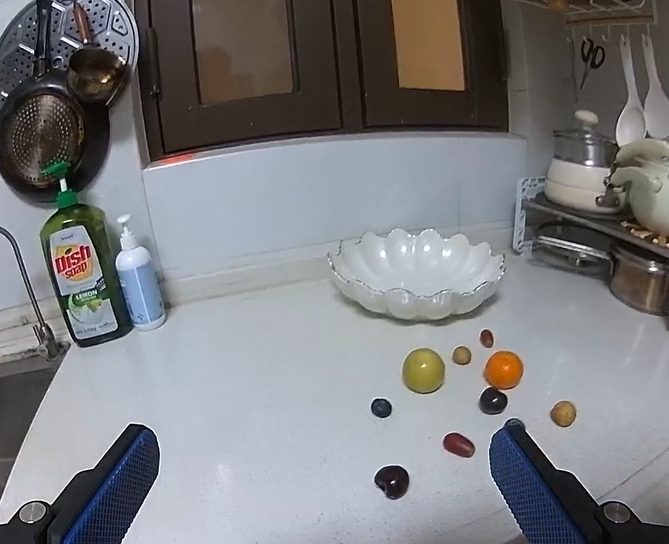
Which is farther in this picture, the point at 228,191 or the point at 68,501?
the point at 228,191

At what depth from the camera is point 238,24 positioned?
643mm

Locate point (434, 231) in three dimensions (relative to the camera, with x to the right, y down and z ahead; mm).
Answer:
(191, -79, 755)

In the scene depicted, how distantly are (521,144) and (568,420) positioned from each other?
2.129 feet

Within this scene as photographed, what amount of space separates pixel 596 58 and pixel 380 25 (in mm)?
440

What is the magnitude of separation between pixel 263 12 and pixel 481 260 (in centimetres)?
61.2

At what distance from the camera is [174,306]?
0.69 meters

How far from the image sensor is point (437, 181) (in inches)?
30.36

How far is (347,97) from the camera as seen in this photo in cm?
73.4

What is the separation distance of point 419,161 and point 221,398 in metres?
0.56

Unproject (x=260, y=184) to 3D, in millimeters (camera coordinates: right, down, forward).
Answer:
(-128, -155, 682)

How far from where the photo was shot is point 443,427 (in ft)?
1.23

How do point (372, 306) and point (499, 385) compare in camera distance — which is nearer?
point (499, 385)

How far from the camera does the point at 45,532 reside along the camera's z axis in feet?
0.18

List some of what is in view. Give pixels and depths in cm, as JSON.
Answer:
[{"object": "white counter", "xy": [231, 392], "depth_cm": 45.2}]

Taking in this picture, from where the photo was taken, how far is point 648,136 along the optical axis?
0.54 metres

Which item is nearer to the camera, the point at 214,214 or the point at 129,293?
the point at 129,293

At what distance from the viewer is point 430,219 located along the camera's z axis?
796mm
